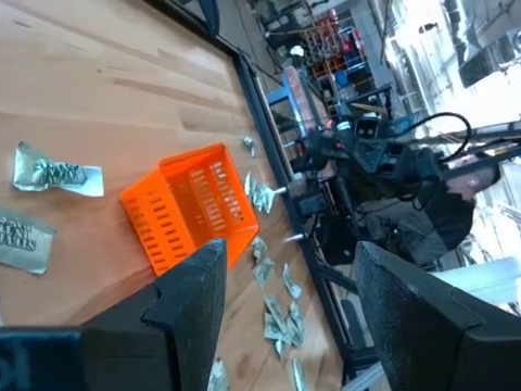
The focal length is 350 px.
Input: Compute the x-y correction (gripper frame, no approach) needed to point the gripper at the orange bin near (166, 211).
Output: Left: 8.8 cm, down: 4.9 cm
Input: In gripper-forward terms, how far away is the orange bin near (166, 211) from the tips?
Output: 16.4 cm
